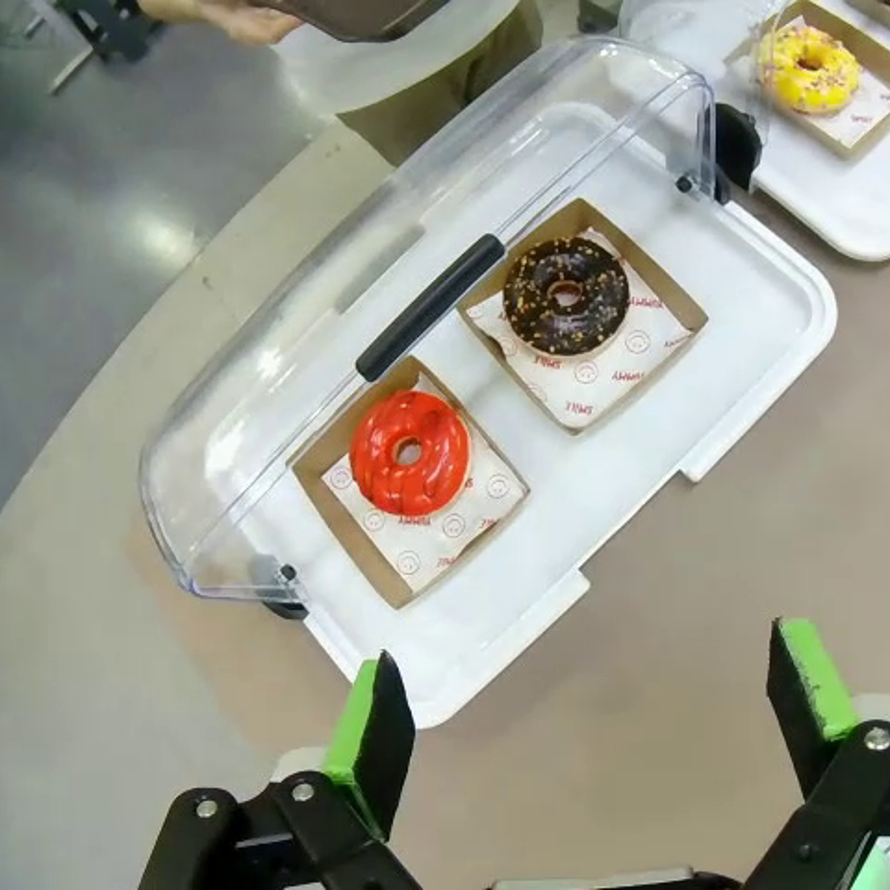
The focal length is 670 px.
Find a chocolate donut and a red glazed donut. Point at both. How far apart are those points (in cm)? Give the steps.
Chocolate donut: pixel (566, 295), depth: about 48.1 cm
Red glazed donut: pixel (412, 486), depth: about 46.8 cm
Offset across the image: about 17.6 cm
Depth offset = 48.1 - 46.8 = 1.3 cm
Distance = sqrt(offset across the image^2 + depth offset^2) = sqrt(17.6^2 + 1.3^2) = 17.6 cm
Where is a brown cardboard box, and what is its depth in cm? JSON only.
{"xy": [681, 301], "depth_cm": 46.9}
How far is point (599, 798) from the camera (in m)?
0.447
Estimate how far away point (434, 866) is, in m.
0.460
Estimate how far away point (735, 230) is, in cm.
47.2
